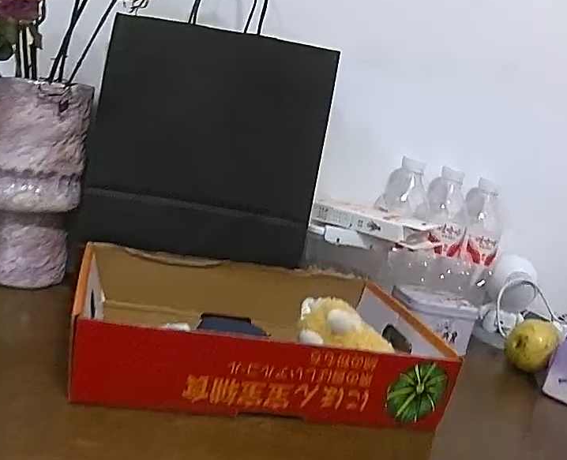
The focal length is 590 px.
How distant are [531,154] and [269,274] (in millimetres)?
479

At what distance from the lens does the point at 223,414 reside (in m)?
0.452

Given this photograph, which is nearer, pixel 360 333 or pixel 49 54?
pixel 360 333

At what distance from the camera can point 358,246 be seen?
70.1 centimetres

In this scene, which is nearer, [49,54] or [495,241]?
[49,54]

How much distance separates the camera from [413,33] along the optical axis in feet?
2.586

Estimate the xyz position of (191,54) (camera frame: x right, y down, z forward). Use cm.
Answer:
(-9.6, -19.8, 63.4)

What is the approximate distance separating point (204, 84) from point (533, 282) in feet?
1.762

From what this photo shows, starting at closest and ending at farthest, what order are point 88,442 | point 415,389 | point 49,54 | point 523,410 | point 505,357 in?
1. point 88,442
2. point 415,389
3. point 523,410
4. point 49,54
5. point 505,357

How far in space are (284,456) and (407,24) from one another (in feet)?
2.016

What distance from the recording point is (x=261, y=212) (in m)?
0.676

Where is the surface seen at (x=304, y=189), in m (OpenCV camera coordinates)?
(0.024, -0.047, 0.678)

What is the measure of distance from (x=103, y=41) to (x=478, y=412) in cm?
61.7

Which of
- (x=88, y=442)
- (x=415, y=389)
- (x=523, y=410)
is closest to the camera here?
(x=88, y=442)

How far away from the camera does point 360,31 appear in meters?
0.775

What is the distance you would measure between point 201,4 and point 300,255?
350 millimetres

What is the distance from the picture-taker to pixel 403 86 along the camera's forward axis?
802mm

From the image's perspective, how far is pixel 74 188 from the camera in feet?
2.106

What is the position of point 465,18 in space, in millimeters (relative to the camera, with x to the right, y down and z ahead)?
(271, -314, 797)

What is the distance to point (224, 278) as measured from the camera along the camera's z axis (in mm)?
664

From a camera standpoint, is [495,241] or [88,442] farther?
[495,241]

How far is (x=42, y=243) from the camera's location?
2.103 ft

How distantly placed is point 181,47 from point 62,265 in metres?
0.294
